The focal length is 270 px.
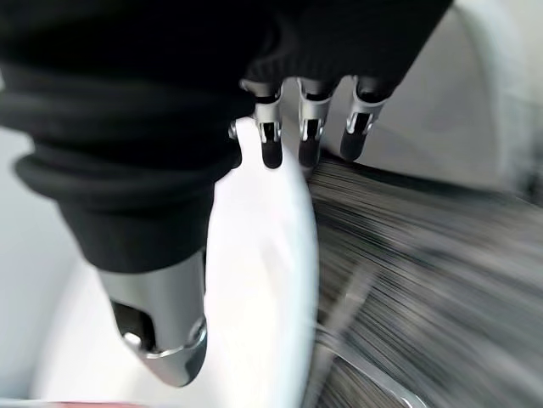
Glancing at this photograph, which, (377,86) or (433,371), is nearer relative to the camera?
(377,86)

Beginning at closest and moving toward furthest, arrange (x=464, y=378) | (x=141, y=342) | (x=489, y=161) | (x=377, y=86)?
(x=141, y=342)
(x=377, y=86)
(x=489, y=161)
(x=464, y=378)

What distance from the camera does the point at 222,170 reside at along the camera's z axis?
0.057 meters

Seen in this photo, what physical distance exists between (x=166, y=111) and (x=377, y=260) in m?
0.717

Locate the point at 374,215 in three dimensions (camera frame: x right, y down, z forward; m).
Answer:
(0.317, -0.003, 0.739)

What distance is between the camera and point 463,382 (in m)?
0.474

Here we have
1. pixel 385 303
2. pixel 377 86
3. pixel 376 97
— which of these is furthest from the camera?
pixel 385 303

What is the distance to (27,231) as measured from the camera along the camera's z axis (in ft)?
1.841

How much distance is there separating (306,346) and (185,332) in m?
0.104

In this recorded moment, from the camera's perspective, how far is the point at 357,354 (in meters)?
0.604

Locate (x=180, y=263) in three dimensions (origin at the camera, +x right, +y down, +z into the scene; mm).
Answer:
(-19, 11, 63)

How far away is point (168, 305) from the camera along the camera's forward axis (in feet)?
0.221

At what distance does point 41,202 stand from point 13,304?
0.760 feet

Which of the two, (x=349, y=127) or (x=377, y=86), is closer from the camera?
(x=377, y=86)

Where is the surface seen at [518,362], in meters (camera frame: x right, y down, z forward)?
(0.434, 0.244, 0.440)

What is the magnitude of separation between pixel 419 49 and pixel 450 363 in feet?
2.030

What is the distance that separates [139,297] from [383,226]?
735 mm

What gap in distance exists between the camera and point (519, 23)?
288 millimetres

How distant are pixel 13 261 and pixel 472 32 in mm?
823

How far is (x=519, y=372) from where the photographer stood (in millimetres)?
433

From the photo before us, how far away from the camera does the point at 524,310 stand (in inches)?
18.30

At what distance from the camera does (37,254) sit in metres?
0.583

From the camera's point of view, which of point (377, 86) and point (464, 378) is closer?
point (377, 86)
